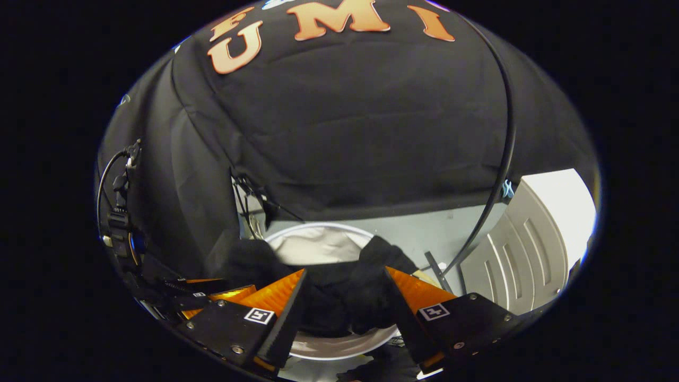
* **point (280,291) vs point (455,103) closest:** point (280,291)
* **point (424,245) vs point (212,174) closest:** point (212,174)
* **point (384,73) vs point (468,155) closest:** point (384,73)
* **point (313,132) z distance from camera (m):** 0.72
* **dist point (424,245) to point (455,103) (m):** 0.91
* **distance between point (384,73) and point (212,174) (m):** 0.99
